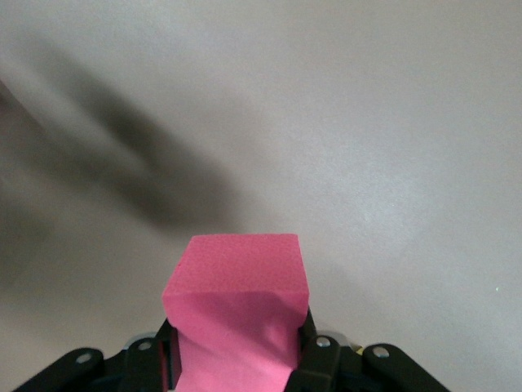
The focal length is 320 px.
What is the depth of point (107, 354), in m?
0.317
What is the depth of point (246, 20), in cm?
25.7
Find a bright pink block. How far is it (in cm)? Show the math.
Location: (236, 294)
Opposite edges: (166, 313), (306, 313)
Span in the image = 306 - 166 = 140 px
Actual span ≈ 5.5 cm
Depth = focal length * actual span / span in the image = 320 * 5.5 / 140 = 12.6 cm
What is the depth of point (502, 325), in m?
0.307
